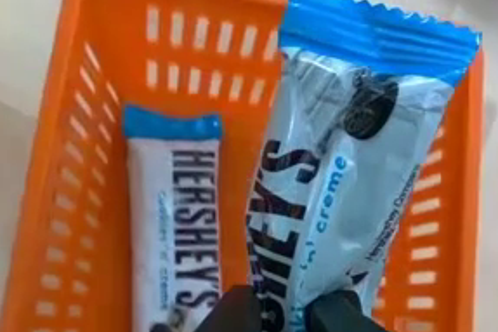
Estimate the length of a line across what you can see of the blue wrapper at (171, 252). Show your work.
Real size ≈ 2.6 cm
Endpoints: (134, 252), (217, 252)
Size in pixels = 217 − 134 = 83 px
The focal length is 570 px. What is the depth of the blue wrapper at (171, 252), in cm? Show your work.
Distance from the camera = focal length × real size / size in pixels = 570 × 2.6 / 83 = 17.9 cm
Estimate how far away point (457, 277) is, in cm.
14.7
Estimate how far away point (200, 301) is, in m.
0.180
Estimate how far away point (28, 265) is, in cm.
13.2
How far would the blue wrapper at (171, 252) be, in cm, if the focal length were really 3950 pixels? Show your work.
Distance from the camera = focal length × real size / size in pixels = 3950 × 2.6 / 83 = 123.7 cm
